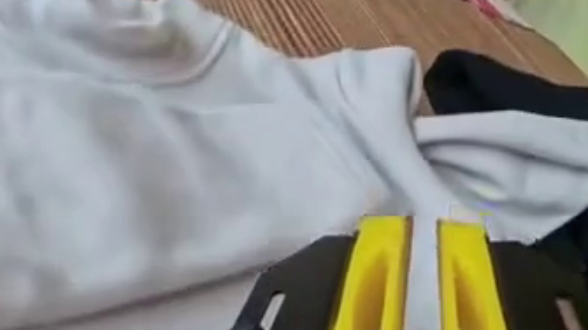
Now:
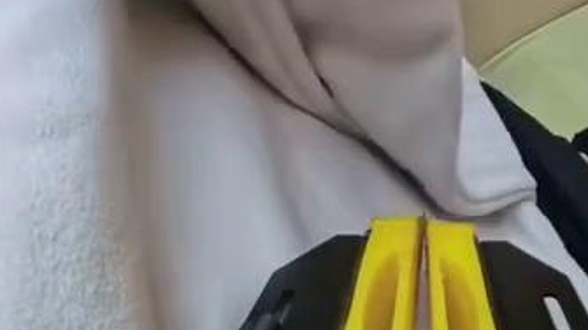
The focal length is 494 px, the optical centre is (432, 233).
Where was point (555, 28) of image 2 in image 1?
out of view
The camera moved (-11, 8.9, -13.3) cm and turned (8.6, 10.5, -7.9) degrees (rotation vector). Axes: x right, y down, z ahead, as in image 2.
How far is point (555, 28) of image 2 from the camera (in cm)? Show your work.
Match in image 1: out of view, so can't triangulate
Depth by eye: about 230.6 cm
